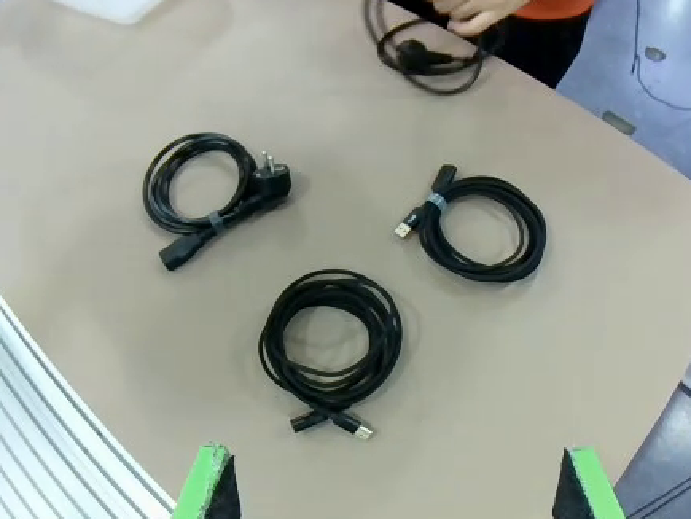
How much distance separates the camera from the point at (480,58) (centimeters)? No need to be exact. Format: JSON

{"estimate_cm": 65}

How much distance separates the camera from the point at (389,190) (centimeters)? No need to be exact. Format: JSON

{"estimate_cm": 59}

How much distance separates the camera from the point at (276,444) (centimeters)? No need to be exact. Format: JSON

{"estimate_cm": 49}

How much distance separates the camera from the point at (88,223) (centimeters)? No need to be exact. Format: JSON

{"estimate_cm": 61}

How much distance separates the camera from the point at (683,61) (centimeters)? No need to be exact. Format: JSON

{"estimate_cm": 180}

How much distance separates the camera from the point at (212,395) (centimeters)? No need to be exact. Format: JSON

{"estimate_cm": 52}

